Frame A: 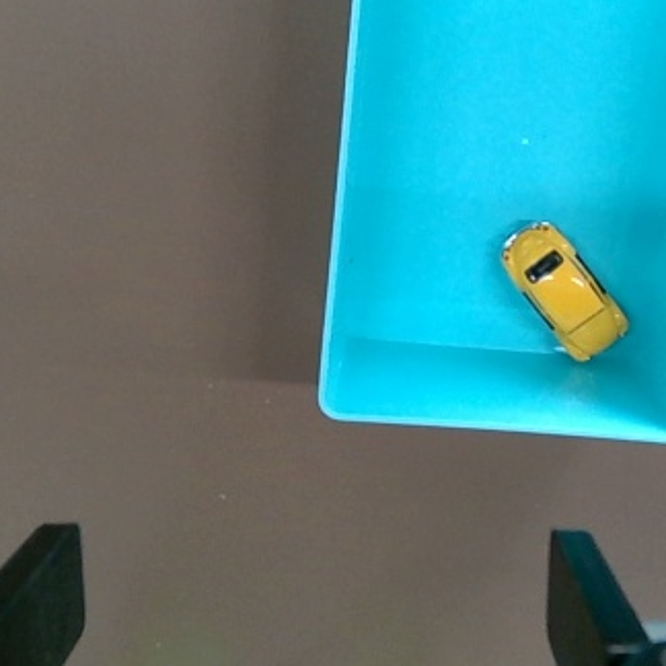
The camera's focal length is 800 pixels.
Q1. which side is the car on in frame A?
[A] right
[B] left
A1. [A]

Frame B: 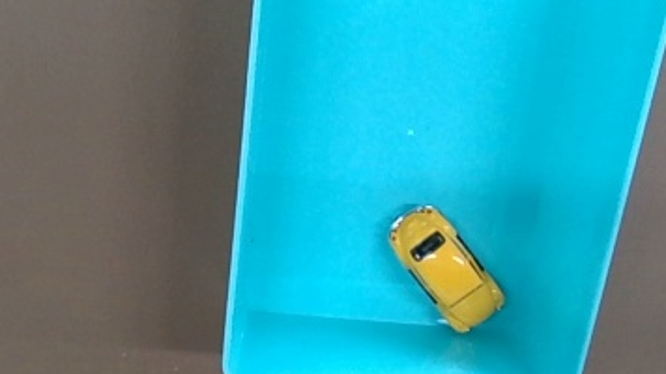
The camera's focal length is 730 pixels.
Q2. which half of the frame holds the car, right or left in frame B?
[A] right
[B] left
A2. [A]

